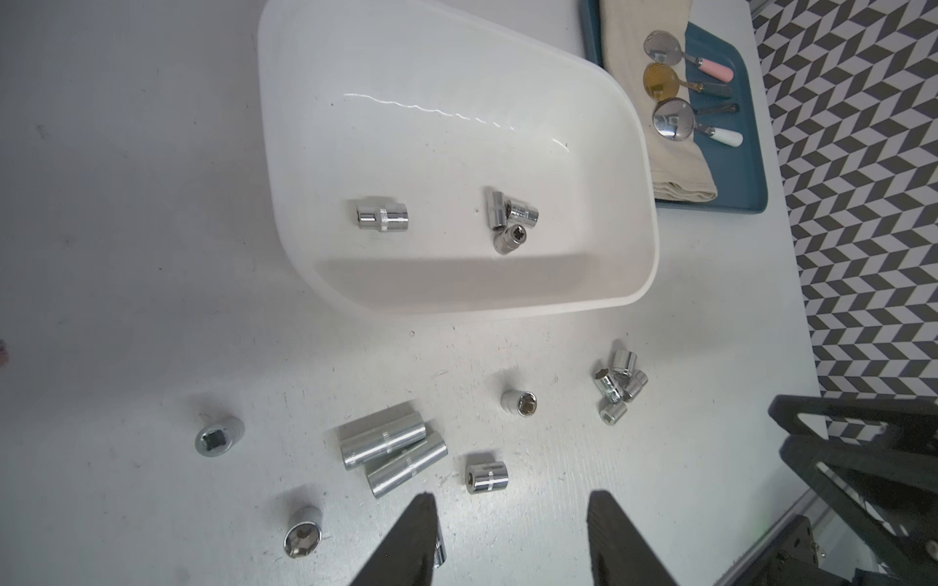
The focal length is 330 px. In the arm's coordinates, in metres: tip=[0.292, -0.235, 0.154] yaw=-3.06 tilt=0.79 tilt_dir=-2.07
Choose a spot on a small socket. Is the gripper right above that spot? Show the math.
Small socket: at (220, 436)
Where the gripper would land: (392, 427)
Error right in the picture ≈ -0.082 m
Error up in the picture ≈ 0.003 m
Picture right, in the arm's axes = (cos(yaw), sin(yaw)) = (cos(-3.06), sin(-3.06)) = (-0.997, -0.082)
Picture up, in the arm's axes = (-sin(yaw), cos(yaw)) = (0.082, -0.997)
Move = error right × picture right + error up × picture up = -0.082 × (-0.997, -0.082) + 0.003 × (0.082, -0.997) = (0.082, 0.004) m
Target = tip + move = (0.292, -0.235) + (0.082, 0.004) = (0.374, -0.231) m
Distance to move = √(0.082² + 0.004²) = 0.082 m
Lined up (within 0.02 m)? 0.082 ≥ 0.02, so no
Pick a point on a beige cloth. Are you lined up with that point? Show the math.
Beige cloth: at (682, 179)
Where the gripper would land: (392, 427)
Error right in the picture ≈ 0.287 m
Error up in the picture ≈ 0.215 m
Picture right, in the arm's axes = (cos(yaw), sin(yaw)) = (cos(-3.06), sin(-3.06)) = (-0.997, -0.082)
Picture up, in the arm's axes = (-sin(yaw), cos(yaw)) = (0.082, -0.997)
Move = error right × picture right + error up × picture up = 0.287 × (-0.997, -0.082) + 0.215 × (0.082, -0.997) = (-0.269, -0.238) m
Target = tip + move = (0.292, -0.235) + (-0.269, -0.238) = (0.023, -0.473) m
Distance to move = √((-0.269)² + (-0.238)²) = 0.359 m
Lined up (within 0.02 m)? 0.359 ≥ 0.02, so no
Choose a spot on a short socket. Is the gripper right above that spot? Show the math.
Short socket: at (509, 239)
Where the gripper would land: (392, 427)
Error right in the picture ≈ 0.083 m
Error up in the picture ≈ 0.125 m
Picture right, in the arm's axes = (cos(yaw), sin(yaw)) = (cos(-3.06), sin(-3.06)) = (-0.997, -0.082)
Picture up, in the arm's axes = (-sin(yaw), cos(yaw)) = (0.082, -0.997)
Move = error right × picture right + error up × picture up = 0.083 × (-0.997, -0.082) + 0.125 × (0.082, -0.997) = (-0.073, -0.131) m
Target = tip + move = (0.292, -0.235) + (-0.073, -0.131) = (0.219, -0.366) m
Distance to move = √((-0.073)² + (-0.131)²) = 0.150 m
Lined up (within 0.02 m)? 0.150 ≥ 0.02, so no
